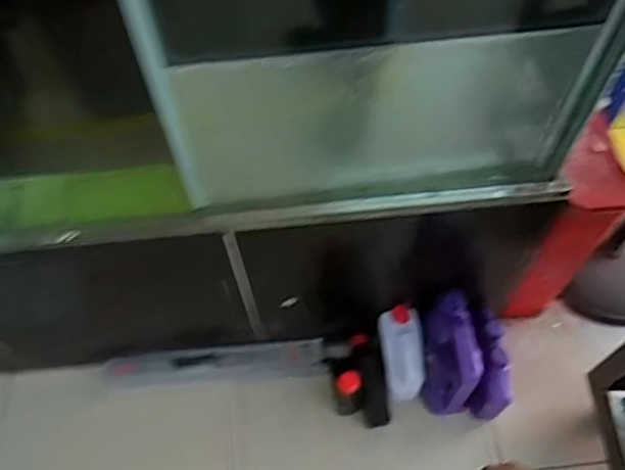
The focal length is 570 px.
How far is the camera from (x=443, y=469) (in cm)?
127.3

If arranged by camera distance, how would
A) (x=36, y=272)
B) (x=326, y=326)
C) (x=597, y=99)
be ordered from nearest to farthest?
1. (x=597, y=99)
2. (x=36, y=272)
3. (x=326, y=326)

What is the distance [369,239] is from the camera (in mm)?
1282

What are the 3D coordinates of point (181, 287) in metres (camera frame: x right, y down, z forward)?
(-0.305, 0.122, 1.330)

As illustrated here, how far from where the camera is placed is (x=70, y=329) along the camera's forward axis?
1310 millimetres

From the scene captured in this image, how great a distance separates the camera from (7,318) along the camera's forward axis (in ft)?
4.03

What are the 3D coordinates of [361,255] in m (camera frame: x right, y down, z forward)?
(0.110, 0.048, 1.301)

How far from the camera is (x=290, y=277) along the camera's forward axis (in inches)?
53.24

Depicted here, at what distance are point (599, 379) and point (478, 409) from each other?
0.853 ft

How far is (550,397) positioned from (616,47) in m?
1.04

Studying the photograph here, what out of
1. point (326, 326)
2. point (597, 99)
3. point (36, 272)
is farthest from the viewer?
point (326, 326)

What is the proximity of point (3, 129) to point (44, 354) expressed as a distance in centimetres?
56.4

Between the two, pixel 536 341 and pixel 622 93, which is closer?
pixel 622 93

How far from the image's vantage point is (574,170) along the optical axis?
1.17 metres

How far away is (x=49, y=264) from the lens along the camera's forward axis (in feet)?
4.05

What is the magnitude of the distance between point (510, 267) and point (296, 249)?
0.54 meters

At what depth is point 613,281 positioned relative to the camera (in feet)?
5.11

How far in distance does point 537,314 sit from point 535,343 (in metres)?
0.08

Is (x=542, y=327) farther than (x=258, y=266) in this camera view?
Yes

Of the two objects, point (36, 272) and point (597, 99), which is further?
point (36, 272)

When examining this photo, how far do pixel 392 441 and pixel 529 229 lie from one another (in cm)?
57.9

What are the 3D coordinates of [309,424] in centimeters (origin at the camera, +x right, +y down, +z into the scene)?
(-0.6, 44.3, 133.6)

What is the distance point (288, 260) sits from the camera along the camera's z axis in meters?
1.34
